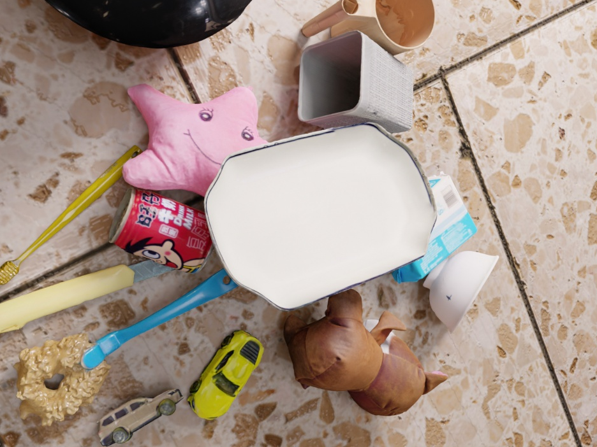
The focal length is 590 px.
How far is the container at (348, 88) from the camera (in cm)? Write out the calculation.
Edges: (299, 82), (413, 82)
Physical size across the view: about 13.1 cm
Size in pixels = 413 - 299 = 114 px
Distance = focal length * physical size / size in pixels = 590 * 13.1 / 114 = 67.8 cm
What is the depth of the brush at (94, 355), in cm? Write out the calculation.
Edges: (17, 375), (236, 286)
Physical size across the view: about 24.1 cm
Size in pixels = sqrt((236 - 17)^2 + (375 - 286)^2) = 236 px
Distance = focal length * physical size / size in pixels = 590 * 24.1 / 236 = 60.2 cm
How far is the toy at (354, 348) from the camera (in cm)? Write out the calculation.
Edges: (328, 298), (415, 403)
Physical size across the view: about 16.0 cm
Size in pixels = sqrt((415 - 328)^2 + (403 - 298)^2) = 136 px
Distance = focal length * physical size / size in pixels = 590 * 16.0 / 136 = 69.4 cm
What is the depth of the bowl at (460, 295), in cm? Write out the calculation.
Edges: (498, 255), (448, 330)
Physical size across the view: about 11.7 cm
Size in pixels = sqrt((498 - 448)^2 + (330 - 255)^2) = 90 px
Distance = focal length * physical size / size in pixels = 590 * 11.7 / 90 = 76.7 cm
